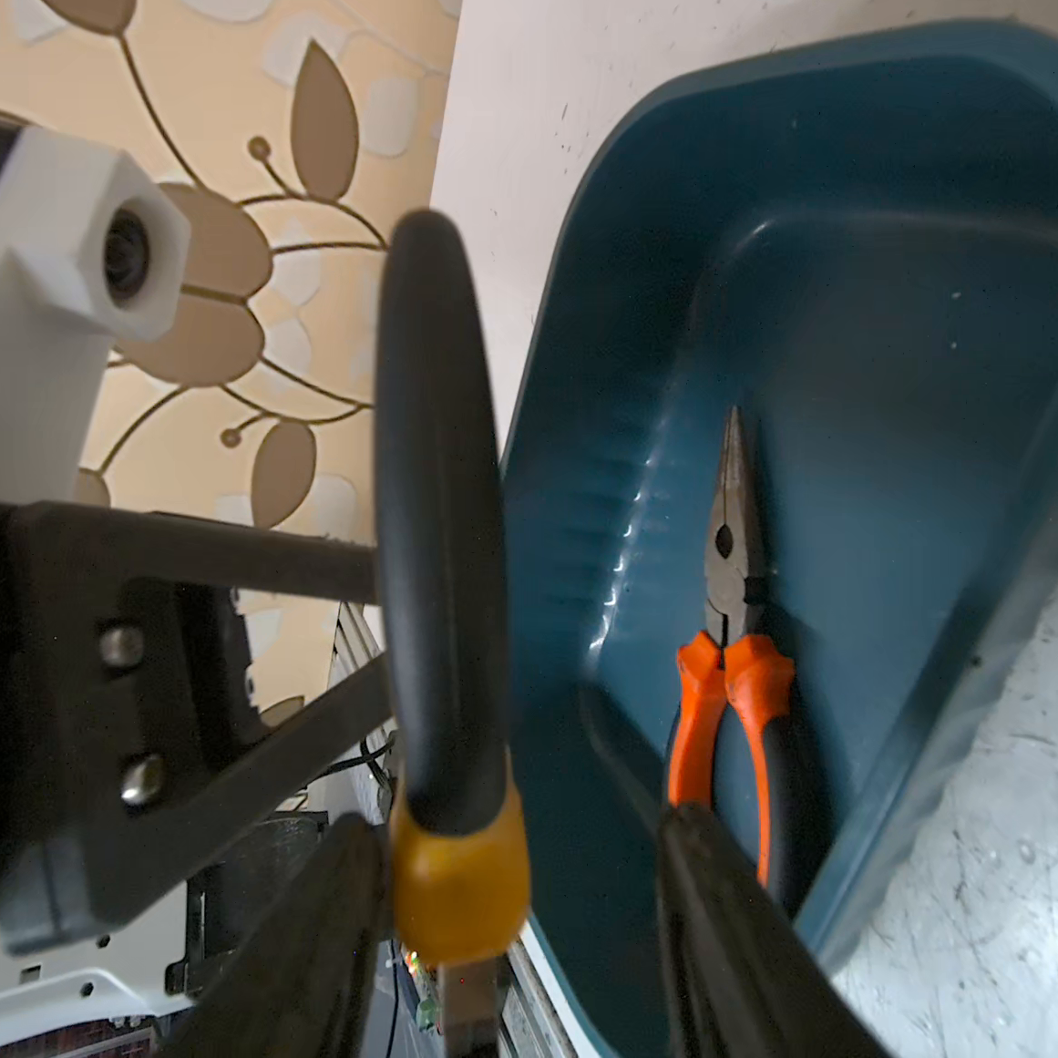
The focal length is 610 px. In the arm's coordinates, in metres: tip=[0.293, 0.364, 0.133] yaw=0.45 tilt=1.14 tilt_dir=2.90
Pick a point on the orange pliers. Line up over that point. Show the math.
Orange pliers: pixel (734, 668)
Going straight down, the gripper lands at: (951, 758)
Gap right in the picture ≈ -0.053 m
Gap up in the picture ≈ 0.018 m
Picture right, in the arm's axes = (cos(yaw), sin(yaw)) = (cos(0.45), sin(0.45)) = (0.900, 0.435)
Picture up, in the arm's axes = (-sin(yaw), cos(yaw)) = (-0.435, 0.900)
Move = gap right · picture right + gap up · picture up = -0.053 · (0.900, 0.435) + 0.018 · (-0.435, 0.900) = (-0.056, -0.007) m
Goal = tip + move = (0.293, 0.364) + (-0.056, -0.007) = (0.237, 0.357) m
Distance to move = √((-0.056)² + (-0.007)²) = 0.056 m
Lined up to begin with (within 0.02 m)? 0.056 ≥ 0.02, so no
